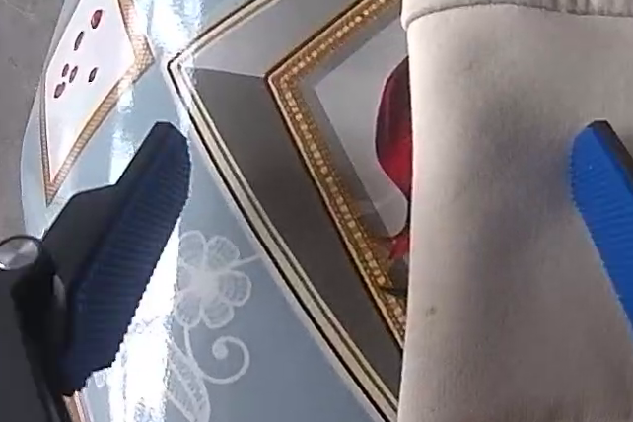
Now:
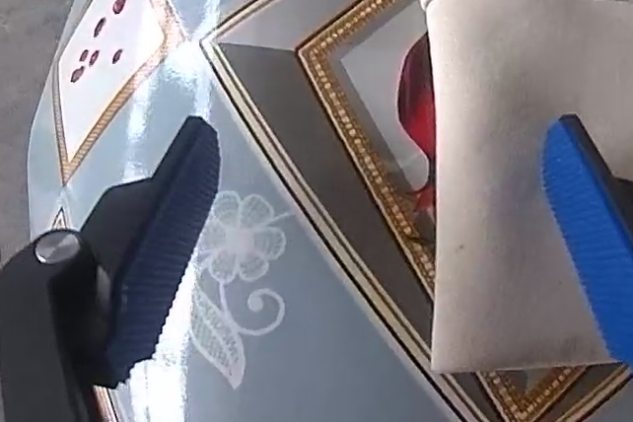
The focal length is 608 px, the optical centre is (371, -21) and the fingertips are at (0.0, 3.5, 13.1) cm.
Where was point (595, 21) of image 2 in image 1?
[598, 42]
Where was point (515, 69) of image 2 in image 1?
[502, 102]
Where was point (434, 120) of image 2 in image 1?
[411, 160]
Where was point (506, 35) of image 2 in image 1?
[493, 63]
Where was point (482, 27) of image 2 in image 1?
[466, 54]
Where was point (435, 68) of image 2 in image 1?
[414, 100]
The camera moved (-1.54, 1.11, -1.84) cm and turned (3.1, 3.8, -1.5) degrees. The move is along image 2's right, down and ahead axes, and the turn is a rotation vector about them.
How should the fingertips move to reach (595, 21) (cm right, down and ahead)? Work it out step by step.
In image 1: (598, 42)
Lens distortion: small
Without the rotation = (598, 42) rotated by (-3.1, -3.8, 1.5) degrees = (552, 79)
Shift in y = 79 - 21 = 58 px
Pixels from centre = 79 - (-21) = 100 px
Depth = (focal length · move down - pixels from centre · move ahead) / shift = (608 · 1.11 - 100 · (-1.84)) / 58 = (674.88 - (-184)) / 58 = 858.88 / 58 = 14.8 cm
Right of the camera ≈ 5.7 cm
Down from the camera ≈ 1.1 cm
Offset = (right, down, depth) - fingertips = (5.7, 1.1, 14.8) - (0.0, 3.5, 13.1) = (5.7, -2.4, 1.7) cm
Between the fingers? no
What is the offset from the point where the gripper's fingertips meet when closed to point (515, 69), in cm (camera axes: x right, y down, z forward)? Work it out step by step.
In image 1: (502, 102)
Lens distortion: small
Without the rotation = (502, 102) rotated by (-3.1, -3.8, 1.5) degrees = (458, 138)
Shift in y = 138 - 69 = 69 px
Pixels from centre = 138 - (-21) = 159 px
Depth = (focal length · move down - pixels from centre · move ahead) / shift = (608 · 1.11 - 159 · (-1.84)) / 69 = (674.88 - (-292.56)) / 69 = 967.44 / 69 = 14.0 cm
Right of the camera = (x - centre x) · depth / focal length = (515 - 371) · 14.0 / 608 = 3.3 cm
Down from the camera = (y - centre y) · depth / focal length = (69 - (-21)) · 14.0 / 608 = 2.1 cm
Offset = (right, down, depth) - fingertips = (3.3, 2.1, 14.0) - (0.0, 3.5, 13.1) = (3.3, -1.4, 0.9) cm
Between the fingers? maybe
